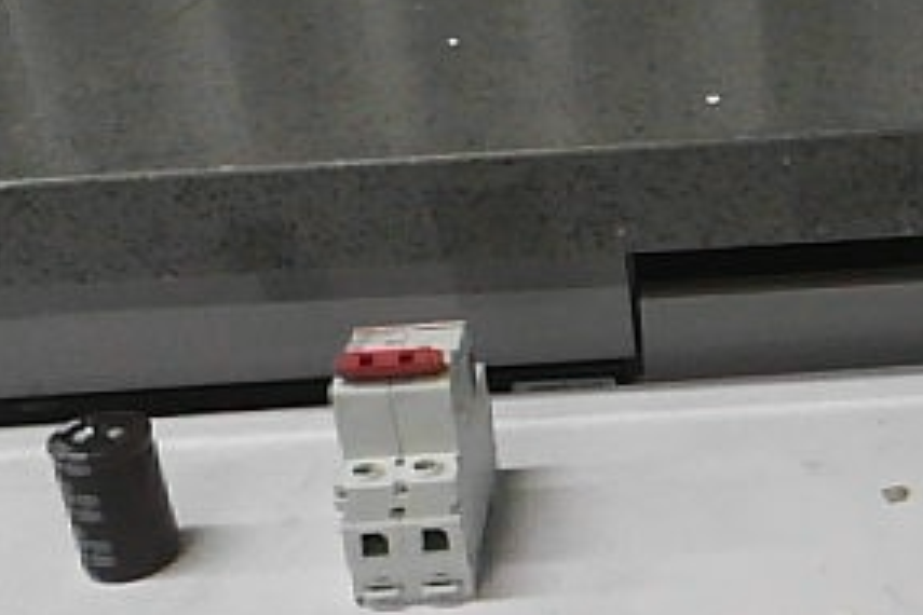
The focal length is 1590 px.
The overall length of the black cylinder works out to 5.1 centimetres.
